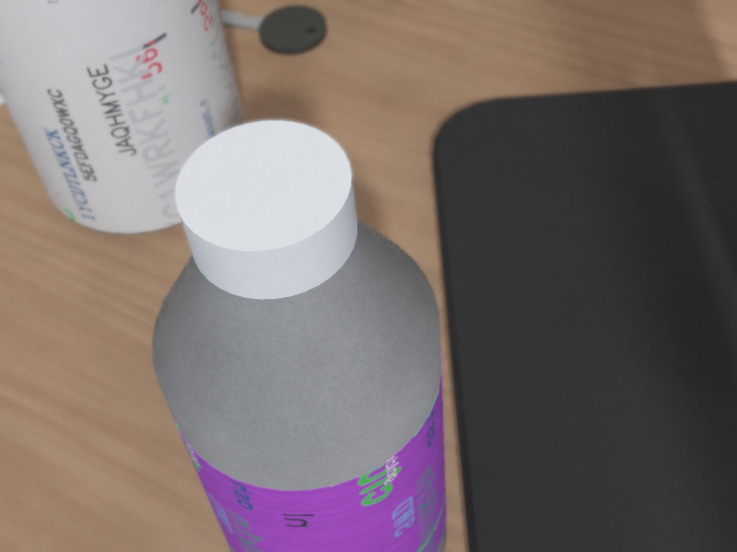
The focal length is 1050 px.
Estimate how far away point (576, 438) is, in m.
0.29
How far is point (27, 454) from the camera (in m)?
0.31
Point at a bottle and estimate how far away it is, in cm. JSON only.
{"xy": [301, 353], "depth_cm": 18.5}
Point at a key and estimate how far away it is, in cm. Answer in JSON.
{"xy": [284, 28], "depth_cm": 41.7}
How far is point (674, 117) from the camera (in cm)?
36.1
